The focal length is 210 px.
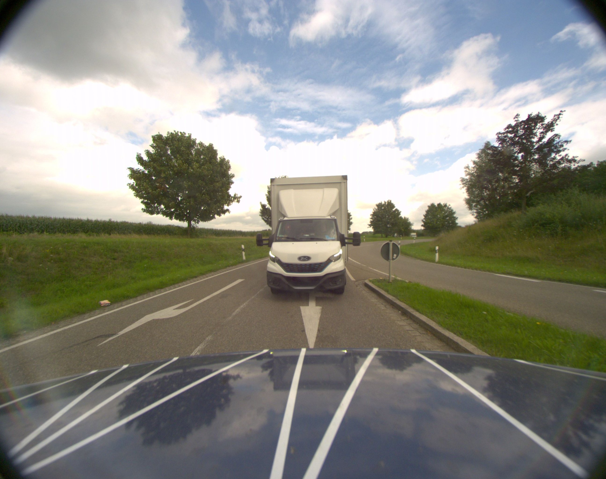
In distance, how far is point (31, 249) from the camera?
7.03 metres

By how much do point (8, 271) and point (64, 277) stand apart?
1.08 meters

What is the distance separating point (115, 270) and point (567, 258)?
21349 millimetres

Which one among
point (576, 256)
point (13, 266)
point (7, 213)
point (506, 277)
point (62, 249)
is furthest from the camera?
point (7, 213)

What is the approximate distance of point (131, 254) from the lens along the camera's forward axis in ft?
31.3

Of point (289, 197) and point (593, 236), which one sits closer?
point (289, 197)

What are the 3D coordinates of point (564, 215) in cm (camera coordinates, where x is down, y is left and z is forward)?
(-165, -1627, 1332)

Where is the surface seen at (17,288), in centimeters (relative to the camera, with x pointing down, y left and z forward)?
(123, 768, 570)

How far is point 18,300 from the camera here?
212 inches

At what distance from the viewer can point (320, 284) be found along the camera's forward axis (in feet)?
17.0

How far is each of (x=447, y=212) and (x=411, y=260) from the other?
63.9 metres

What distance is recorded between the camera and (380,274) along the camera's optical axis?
9.29m

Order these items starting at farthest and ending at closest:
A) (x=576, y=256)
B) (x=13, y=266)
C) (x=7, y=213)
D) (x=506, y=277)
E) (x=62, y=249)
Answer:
(x=7, y=213), (x=576, y=256), (x=506, y=277), (x=62, y=249), (x=13, y=266)

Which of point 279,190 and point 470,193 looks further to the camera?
point 470,193

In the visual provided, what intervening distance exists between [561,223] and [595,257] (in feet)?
10.9

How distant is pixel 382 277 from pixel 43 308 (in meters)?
10.3

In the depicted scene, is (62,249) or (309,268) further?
(62,249)

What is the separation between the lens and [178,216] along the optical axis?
21198 mm

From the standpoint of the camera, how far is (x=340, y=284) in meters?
5.35

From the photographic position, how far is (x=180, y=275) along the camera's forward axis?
942 cm

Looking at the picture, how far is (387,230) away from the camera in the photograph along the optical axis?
58.5 meters

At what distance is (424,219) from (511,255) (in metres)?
61.3

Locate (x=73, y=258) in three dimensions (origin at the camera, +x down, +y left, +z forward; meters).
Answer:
(0.59, 8.31, 7.66)
